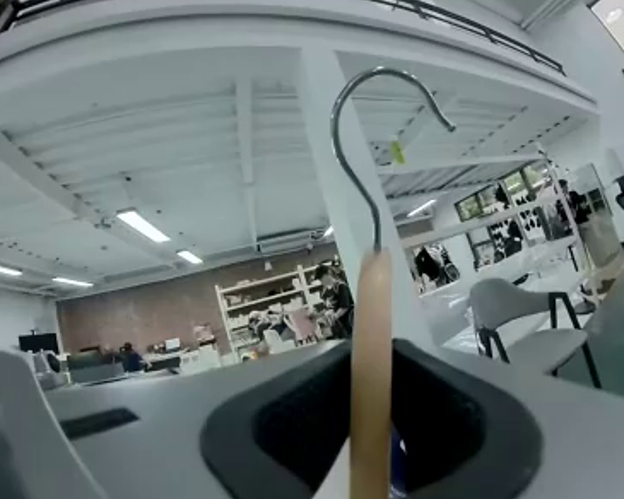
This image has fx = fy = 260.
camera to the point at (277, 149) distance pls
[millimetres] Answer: 2784 millimetres
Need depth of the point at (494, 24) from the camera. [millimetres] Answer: 2810 millimetres
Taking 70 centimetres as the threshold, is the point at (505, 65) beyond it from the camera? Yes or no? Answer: yes
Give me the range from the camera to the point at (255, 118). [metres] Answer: 2.200 metres
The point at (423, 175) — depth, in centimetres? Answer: 159.5 centimetres
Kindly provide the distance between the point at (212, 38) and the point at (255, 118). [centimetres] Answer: 103.3 centimetres
